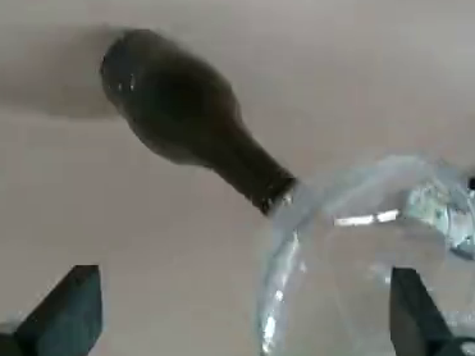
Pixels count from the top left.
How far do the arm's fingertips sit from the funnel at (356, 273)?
About 71 mm
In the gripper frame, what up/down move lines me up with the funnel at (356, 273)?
Down by 24 mm
